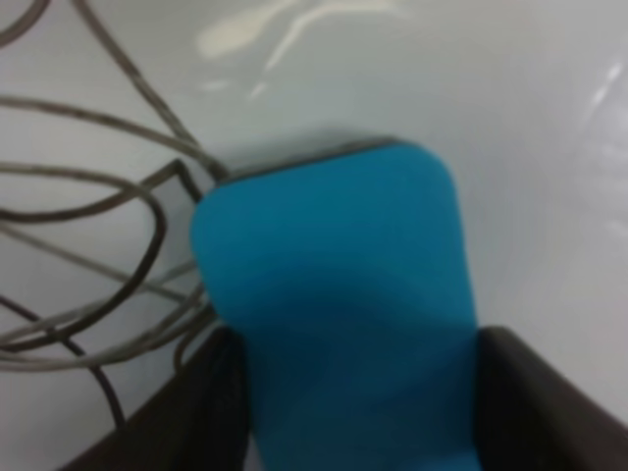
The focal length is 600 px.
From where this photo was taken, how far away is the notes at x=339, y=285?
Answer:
0.107 m
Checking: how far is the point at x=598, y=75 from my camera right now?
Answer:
0.110 m
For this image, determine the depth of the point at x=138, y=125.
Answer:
0.111 m
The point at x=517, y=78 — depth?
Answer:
0.110 m
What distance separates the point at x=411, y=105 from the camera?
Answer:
0.111 m
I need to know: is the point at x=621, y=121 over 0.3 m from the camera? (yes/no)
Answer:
no
